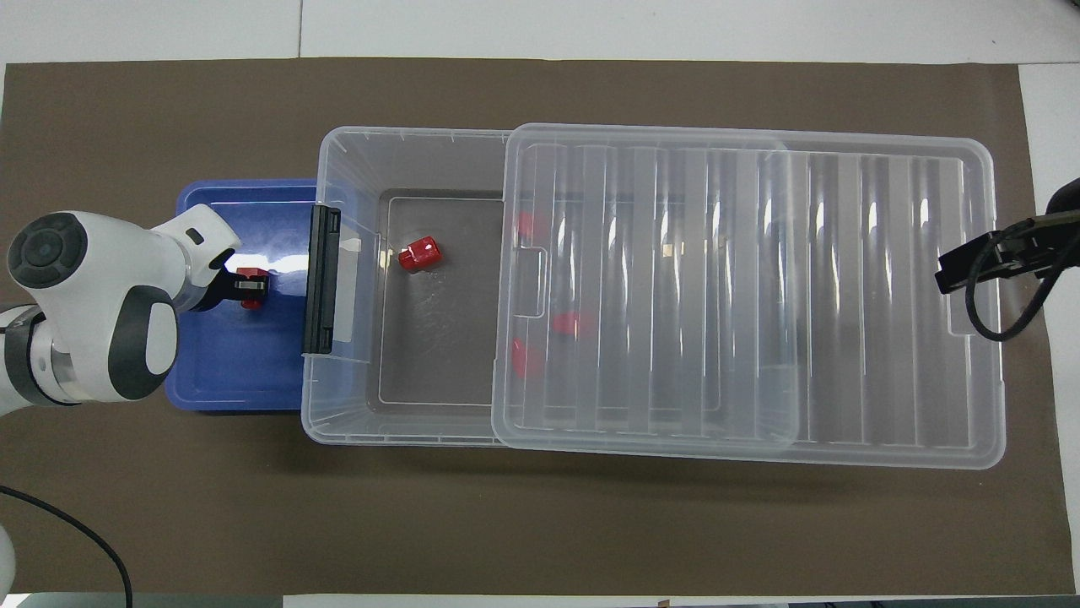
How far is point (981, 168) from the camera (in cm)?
67.9
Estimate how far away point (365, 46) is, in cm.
90.4
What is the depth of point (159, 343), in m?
0.558
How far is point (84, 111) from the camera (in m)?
0.895
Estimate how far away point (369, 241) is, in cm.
86.9
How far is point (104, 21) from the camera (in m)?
0.920
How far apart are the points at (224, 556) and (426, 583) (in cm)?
28.5
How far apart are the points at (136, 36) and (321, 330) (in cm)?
63.6
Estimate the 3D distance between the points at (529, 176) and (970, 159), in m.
0.525
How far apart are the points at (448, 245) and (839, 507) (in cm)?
68.0
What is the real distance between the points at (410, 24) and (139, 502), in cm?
81.4
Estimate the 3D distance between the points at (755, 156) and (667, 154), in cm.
10.6
